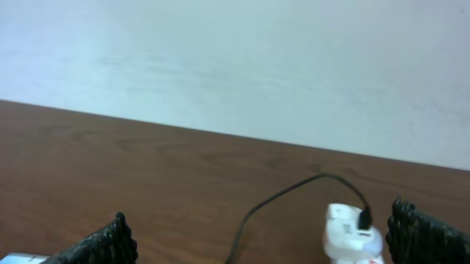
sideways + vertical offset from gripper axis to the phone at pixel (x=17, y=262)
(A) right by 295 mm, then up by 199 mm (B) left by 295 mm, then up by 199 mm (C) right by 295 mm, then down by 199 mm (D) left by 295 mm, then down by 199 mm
D

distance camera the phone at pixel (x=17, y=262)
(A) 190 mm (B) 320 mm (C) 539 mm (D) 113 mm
B

